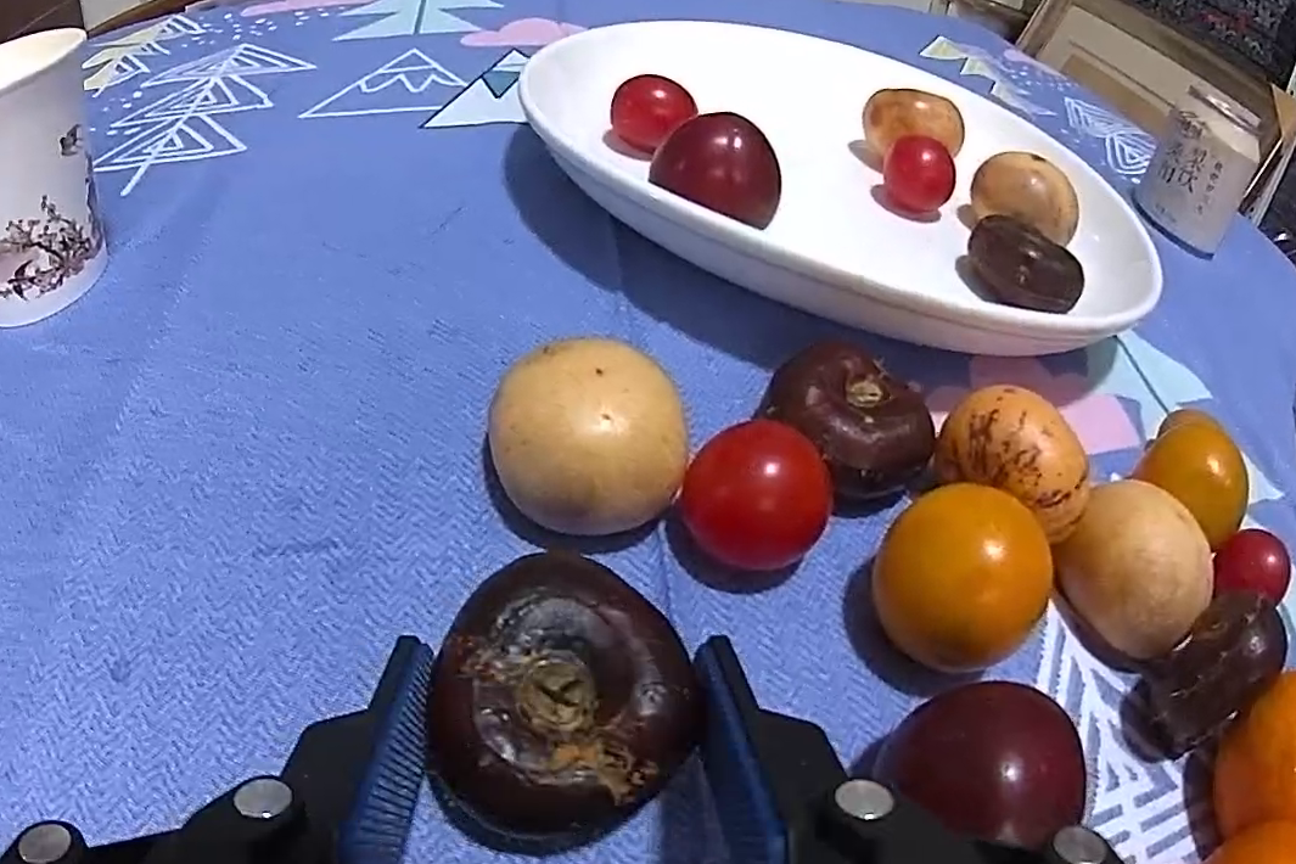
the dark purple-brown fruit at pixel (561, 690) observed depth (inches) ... 4.2
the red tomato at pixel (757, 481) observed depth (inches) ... 5.4
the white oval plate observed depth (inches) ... 12.6
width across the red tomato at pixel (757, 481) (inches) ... 1.2
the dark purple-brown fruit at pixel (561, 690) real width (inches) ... 1.7
